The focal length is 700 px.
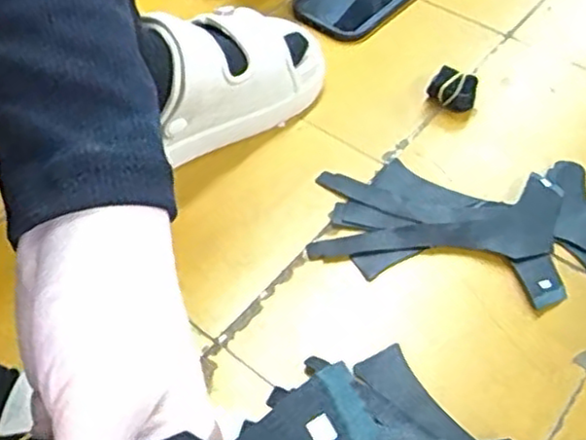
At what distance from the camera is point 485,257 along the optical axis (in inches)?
19.62

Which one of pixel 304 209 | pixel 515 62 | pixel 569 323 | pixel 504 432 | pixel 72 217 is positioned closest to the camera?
pixel 72 217

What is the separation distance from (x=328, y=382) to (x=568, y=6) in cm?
58.4

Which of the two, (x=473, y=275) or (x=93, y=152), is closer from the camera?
(x=93, y=152)

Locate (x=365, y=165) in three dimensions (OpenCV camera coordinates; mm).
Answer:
(58, -44, 559)

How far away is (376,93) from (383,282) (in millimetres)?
195

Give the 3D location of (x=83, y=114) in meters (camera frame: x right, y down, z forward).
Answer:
(-0.067, -0.033, 0.221)

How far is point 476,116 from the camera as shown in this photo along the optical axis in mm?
592

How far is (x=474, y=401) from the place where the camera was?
1.423ft

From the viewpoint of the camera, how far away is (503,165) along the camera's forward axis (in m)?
0.546

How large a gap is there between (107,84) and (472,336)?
32.1cm

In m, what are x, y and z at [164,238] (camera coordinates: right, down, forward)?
(-0.041, 0.006, 0.224)

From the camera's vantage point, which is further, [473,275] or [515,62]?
[515,62]

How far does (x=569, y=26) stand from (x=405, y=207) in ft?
0.892

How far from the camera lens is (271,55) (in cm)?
55.0

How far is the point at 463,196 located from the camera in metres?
0.527

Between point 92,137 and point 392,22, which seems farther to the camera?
point 392,22

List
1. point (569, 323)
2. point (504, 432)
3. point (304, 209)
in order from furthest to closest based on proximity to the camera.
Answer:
point (304, 209), point (569, 323), point (504, 432)

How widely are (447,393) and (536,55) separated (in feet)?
1.113

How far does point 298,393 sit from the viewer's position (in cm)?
19.7

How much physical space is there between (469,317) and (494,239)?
6.6 cm

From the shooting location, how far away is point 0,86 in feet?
0.758

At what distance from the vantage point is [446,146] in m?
0.569
